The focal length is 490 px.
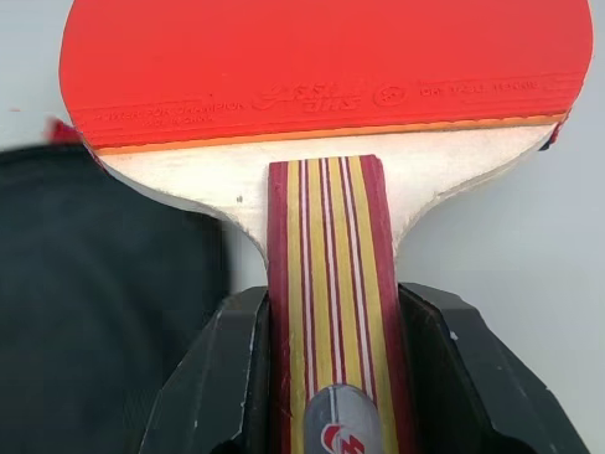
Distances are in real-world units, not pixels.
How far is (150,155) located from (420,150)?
0.214 ft

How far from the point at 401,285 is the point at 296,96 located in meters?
0.057

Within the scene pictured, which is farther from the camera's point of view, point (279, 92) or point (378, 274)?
point (279, 92)

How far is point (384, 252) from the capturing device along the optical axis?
0.096 m

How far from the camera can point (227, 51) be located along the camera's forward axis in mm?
130

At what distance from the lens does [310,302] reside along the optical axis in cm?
8.9

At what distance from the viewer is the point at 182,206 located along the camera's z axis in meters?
0.120

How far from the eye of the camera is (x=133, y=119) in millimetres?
122

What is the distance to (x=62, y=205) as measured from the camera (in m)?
0.230

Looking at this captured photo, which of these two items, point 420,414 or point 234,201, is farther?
point 234,201

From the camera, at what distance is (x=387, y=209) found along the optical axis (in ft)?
0.343

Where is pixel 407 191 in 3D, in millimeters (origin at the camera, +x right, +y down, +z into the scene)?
(23, -8, 111)

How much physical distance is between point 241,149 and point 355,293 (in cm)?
5.0

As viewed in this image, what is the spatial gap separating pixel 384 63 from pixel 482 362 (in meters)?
0.086

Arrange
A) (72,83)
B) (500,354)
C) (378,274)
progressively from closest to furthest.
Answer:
(500,354) < (378,274) < (72,83)

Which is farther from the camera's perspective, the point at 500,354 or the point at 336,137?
the point at 336,137

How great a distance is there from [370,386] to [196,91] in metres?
0.086

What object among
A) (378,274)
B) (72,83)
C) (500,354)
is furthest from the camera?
(72,83)

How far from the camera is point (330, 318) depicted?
0.086 meters

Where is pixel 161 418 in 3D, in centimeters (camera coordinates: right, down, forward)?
(-1.8, 2.4, 5.9)

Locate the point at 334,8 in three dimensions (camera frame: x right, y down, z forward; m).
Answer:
(0.008, -0.059, 0.134)

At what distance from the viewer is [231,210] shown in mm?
110
